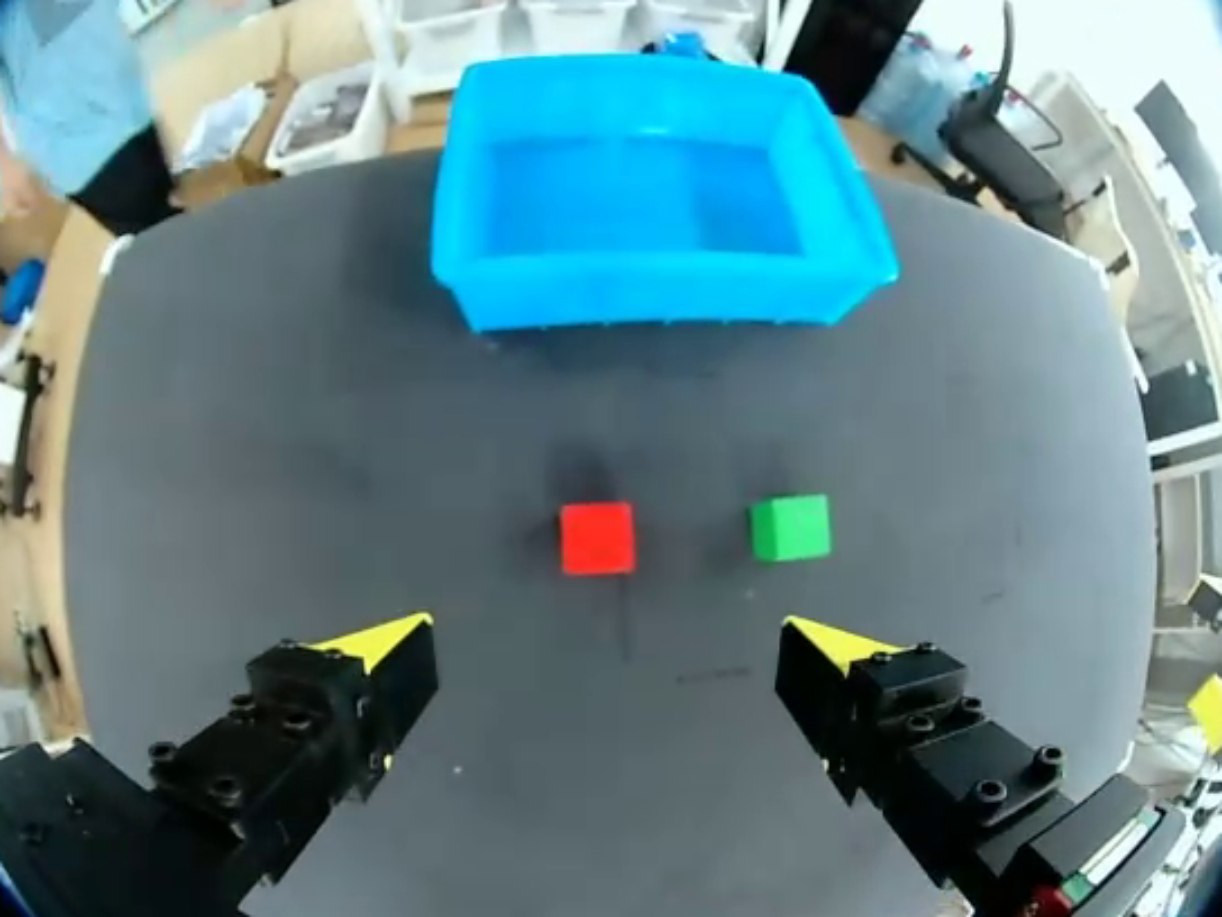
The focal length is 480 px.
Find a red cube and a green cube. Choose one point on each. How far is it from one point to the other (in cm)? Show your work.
Red cube: pixel (596, 540), depth: about 20.8 cm
Green cube: pixel (789, 527), depth: about 21.6 cm
Difference across the image: about 9.3 cm
Depth difference = 21.6 - 20.8 = 0.8 cm
Distance = sqrt(difference across the image^2 + depth difference^2) = sqrt(9.3^2 + 0.8^2) = 9.3 cm
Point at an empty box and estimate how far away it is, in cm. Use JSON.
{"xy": [654, 192], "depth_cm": 27.7}
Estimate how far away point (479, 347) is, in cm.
25.1
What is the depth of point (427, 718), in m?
0.211
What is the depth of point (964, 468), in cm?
26.1
